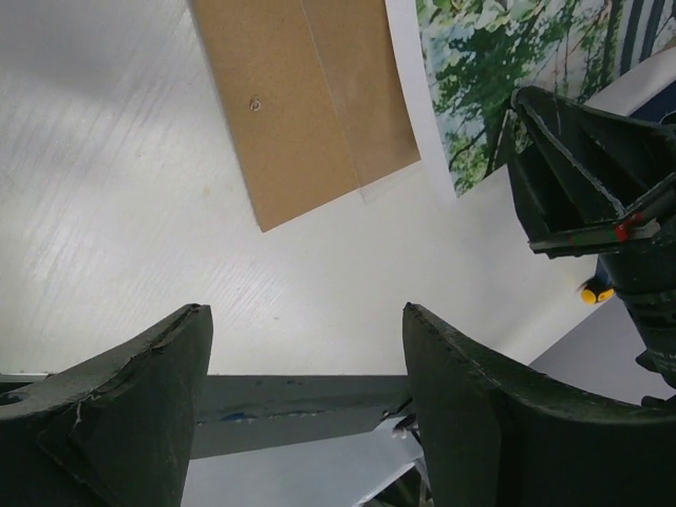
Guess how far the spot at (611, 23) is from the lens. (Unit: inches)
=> 9.8 inches
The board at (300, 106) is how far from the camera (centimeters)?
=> 19.6 centimeters
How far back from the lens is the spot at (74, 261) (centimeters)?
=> 19.7 centimeters
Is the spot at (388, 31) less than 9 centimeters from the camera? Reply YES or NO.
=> NO
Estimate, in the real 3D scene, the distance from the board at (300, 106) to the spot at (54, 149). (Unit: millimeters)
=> 97 millimeters
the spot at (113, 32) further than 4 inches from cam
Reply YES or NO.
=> YES
